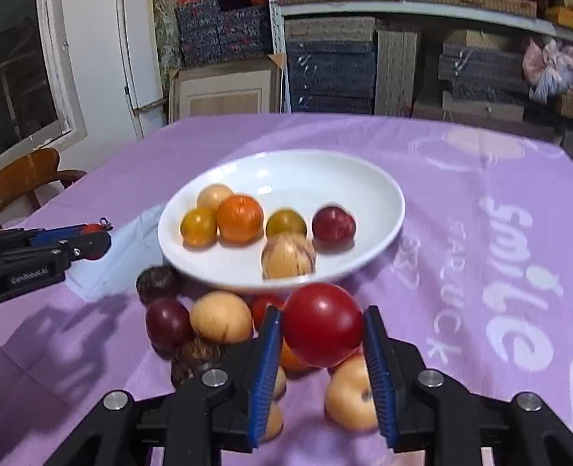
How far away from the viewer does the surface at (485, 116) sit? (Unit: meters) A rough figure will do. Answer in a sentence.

The surface at (485, 116) sits 1.09 m from the camera.

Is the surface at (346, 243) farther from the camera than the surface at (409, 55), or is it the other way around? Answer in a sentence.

Of the two, the surface at (346, 243) and the surface at (409, 55), the farther is the surface at (409, 55).

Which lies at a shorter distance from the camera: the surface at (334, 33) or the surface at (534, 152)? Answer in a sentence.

Between the surface at (334, 33) and the surface at (534, 152), the one closer to the camera is the surface at (534, 152).

